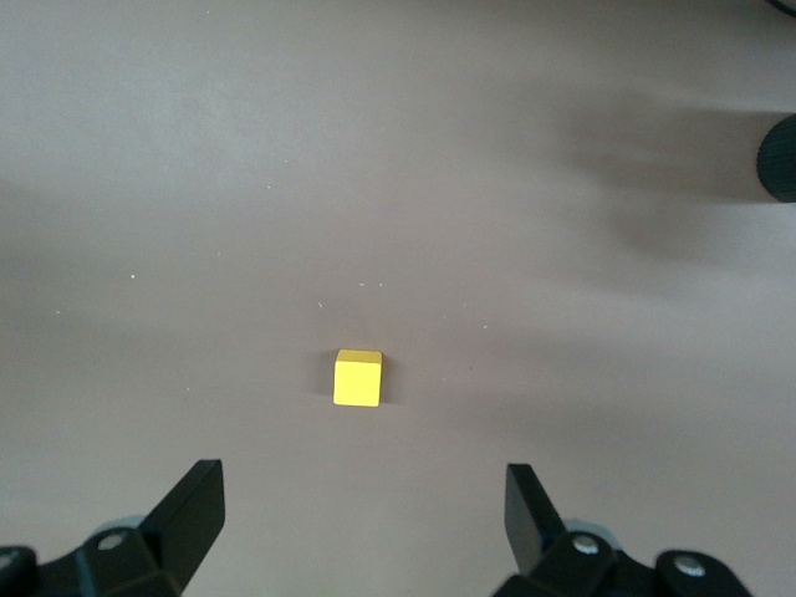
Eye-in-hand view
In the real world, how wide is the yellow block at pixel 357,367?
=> ~2.0 in
